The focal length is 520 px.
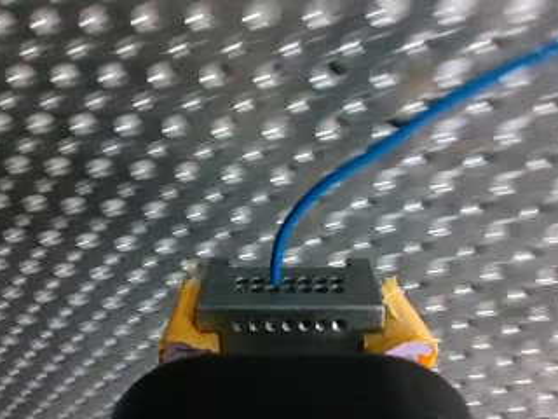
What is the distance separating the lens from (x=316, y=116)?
188mm

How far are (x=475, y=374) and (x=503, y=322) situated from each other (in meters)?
0.035

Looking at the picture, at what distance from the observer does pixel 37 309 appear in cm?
28.7

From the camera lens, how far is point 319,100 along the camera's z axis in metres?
0.185

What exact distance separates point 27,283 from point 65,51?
0.450 ft

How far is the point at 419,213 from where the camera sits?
201mm

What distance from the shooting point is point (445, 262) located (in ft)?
0.691

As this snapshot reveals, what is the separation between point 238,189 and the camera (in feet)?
0.699

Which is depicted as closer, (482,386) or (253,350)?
(253,350)

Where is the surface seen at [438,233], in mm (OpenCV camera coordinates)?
(62, 9, 204)

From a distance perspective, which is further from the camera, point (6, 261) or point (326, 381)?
point (6, 261)

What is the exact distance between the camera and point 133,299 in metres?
0.265

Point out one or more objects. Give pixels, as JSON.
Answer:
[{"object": "blue cable", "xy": [398, 137]}]

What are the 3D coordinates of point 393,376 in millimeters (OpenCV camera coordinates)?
(18, 26, 80)

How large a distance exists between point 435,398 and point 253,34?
13.5 centimetres

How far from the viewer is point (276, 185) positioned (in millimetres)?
208

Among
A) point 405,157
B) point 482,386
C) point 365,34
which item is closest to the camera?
point 365,34

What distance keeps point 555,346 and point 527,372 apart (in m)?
0.020
